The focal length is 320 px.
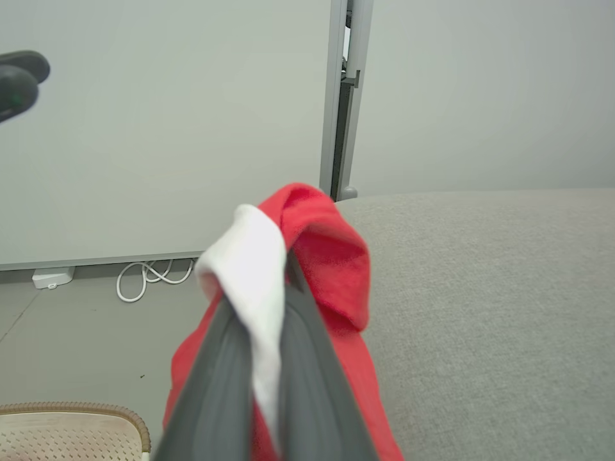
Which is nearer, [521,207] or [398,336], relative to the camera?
[398,336]

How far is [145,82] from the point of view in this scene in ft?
1.87

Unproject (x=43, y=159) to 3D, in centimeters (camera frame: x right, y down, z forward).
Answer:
(-56.6, -15.3, 60.2)

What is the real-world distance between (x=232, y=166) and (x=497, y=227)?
1.693 ft

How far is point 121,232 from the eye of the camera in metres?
0.73

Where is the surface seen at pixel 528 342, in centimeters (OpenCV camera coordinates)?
(16.9, 8.7, 25.7)

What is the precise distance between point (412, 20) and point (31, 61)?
683mm

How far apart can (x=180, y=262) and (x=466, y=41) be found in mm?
857

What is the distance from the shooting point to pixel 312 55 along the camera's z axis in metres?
0.61

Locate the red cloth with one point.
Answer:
(334, 255)

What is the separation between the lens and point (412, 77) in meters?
0.67

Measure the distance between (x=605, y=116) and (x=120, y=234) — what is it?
1196 mm

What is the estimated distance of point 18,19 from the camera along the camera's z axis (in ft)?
1.54

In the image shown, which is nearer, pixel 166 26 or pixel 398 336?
pixel 398 336

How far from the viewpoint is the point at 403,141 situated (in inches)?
29.22

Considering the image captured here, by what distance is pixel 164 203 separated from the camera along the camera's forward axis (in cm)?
71.0

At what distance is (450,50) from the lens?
0.65 m

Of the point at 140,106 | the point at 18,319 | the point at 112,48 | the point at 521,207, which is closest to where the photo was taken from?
the point at 521,207
